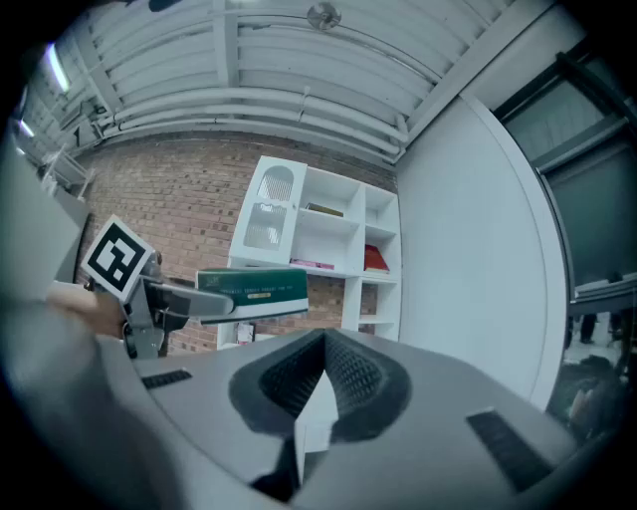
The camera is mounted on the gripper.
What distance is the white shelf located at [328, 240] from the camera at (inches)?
about 43.0 inches
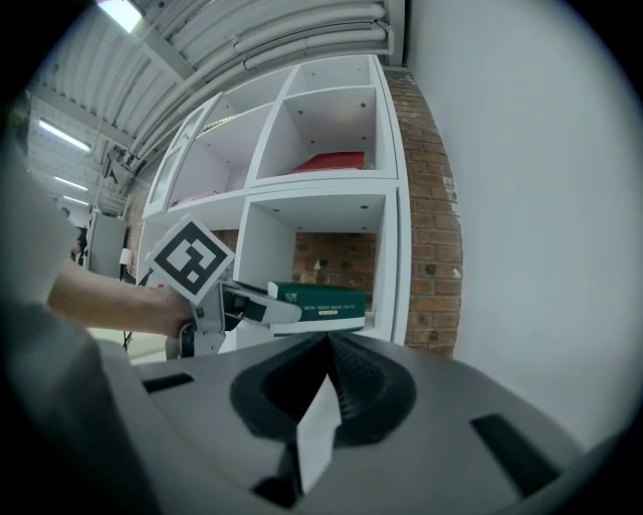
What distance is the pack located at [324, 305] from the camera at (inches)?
about 9.0 inches
